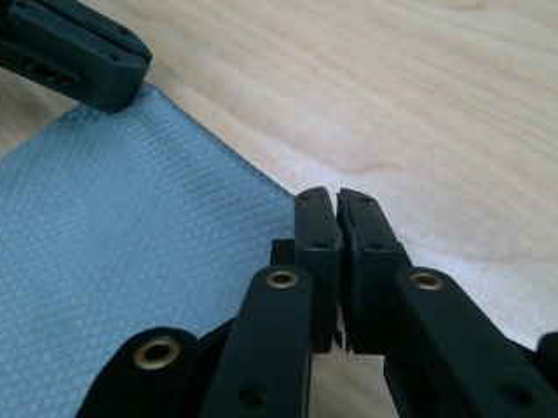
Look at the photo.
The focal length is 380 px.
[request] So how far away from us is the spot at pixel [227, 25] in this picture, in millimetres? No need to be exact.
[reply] 173 mm
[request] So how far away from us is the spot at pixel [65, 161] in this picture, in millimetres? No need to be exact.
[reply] 129 mm
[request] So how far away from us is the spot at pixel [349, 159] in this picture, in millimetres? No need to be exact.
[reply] 132 mm
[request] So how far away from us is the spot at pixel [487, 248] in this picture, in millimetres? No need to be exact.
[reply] 112 mm
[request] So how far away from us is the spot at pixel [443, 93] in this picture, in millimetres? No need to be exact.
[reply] 141 mm
